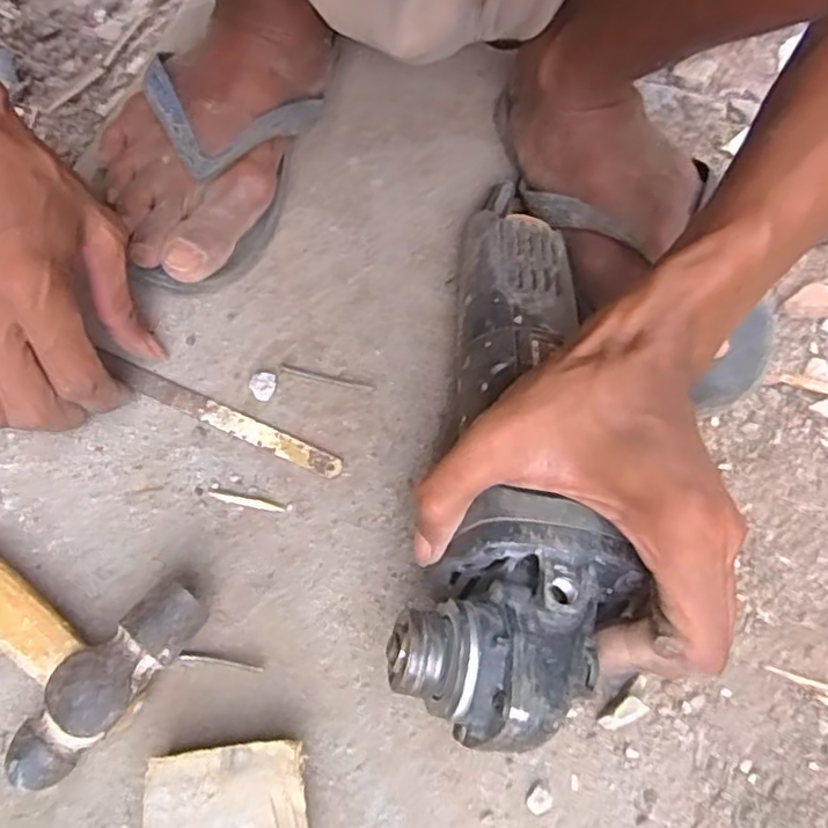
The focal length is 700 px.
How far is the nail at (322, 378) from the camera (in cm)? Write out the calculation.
Endpoints: (280, 367), (375, 386)
Real span ≈ 5.1 cm
Span in the image = √((375 − 280)² + (386 − 367)²) = 97 px
Depth = focal length × real span / span in the image = 700 × 5.1 / 97 = 36.8 cm
